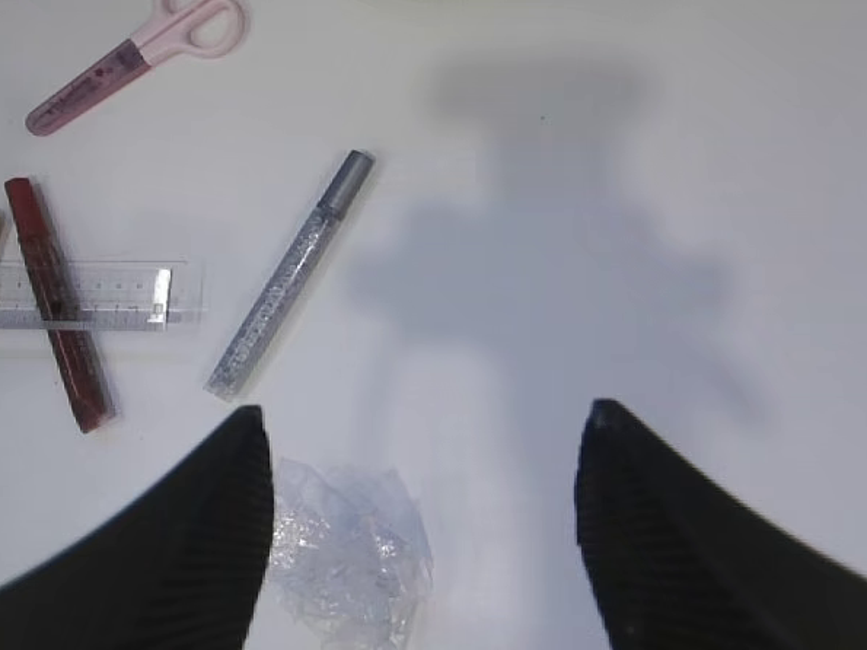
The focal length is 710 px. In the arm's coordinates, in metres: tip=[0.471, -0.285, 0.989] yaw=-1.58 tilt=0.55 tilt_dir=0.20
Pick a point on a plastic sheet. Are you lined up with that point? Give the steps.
Plastic sheet: at (344, 548)
Going straight down, the gripper lands at: (469, 379)
Error right in the picture ≈ -0.055 m
Error up in the picture ≈ -0.073 m
Picture right, in the arm's axes = (cos(yaw), sin(yaw)) = (cos(-1.58), sin(-1.58)) = (-0.009, -1.000)
Picture up, in the arm's axes = (-sin(yaw), cos(yaw)) = (1.000, -0.009)
Move = error right × picture right + error up × picture up = -0.055 × (-0.009, -1.000) + (-0.073) × (1.000, -0.009) = (-0.073, 0.056) m
Target = tip + move = (0.471, -0.285) + (-0.073, 0.056) = (0.398, -0.229) m
Length of the move = √((-0.073)² + 0.056²) = 0.092 m
Lined up (within 0.02 m)? 0.092 ≥ 0.02, so no
